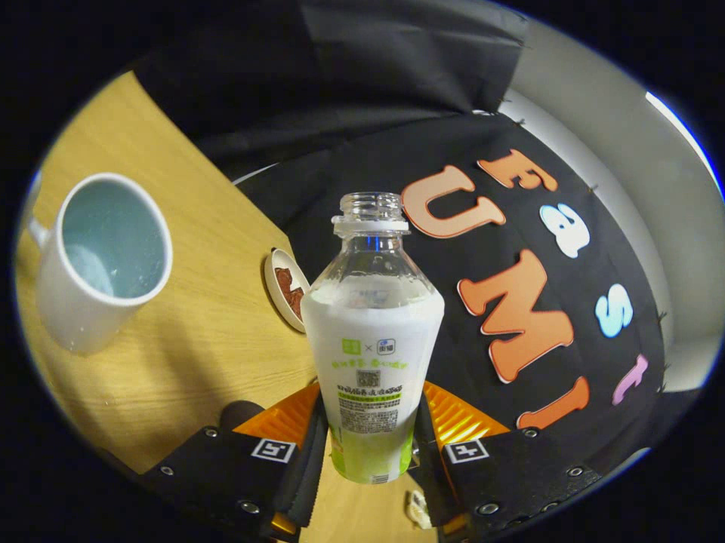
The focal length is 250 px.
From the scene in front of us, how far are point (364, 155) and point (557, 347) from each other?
94.2cm

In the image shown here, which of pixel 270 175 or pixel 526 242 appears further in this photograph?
pixel 270 175

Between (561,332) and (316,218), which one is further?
(316,218)

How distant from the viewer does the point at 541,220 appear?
643 mm

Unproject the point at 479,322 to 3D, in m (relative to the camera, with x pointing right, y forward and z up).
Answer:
(0.286, 0.545, -0.141)

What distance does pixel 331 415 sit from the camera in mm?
99

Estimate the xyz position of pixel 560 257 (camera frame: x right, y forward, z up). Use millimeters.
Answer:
(610, 586, 58)

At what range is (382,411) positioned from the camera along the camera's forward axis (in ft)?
0.284

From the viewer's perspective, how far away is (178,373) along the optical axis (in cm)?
15.2

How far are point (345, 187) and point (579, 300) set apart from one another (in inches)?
33.50

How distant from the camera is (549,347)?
1.598 ft

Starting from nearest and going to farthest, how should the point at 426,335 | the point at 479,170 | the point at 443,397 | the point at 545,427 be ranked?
the point at 426,335
the point at 443,397
the point at 545,427
the point at 479,170

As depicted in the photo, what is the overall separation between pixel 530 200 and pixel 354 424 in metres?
0.906

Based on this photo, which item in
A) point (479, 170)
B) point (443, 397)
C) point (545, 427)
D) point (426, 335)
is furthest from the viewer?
point (479, 170)

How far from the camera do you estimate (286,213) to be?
775 mm

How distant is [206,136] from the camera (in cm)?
57.3

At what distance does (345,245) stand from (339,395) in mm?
70

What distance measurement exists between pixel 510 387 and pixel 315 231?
2.420ft

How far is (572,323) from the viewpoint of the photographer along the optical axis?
0.502 metres

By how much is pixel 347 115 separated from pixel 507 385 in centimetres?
109.9

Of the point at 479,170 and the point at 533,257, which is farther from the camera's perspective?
the point at 479,170

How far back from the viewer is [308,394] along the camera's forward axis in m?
0.116

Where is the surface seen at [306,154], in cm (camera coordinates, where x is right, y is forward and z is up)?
(-21.3, 82.2, 50.9)
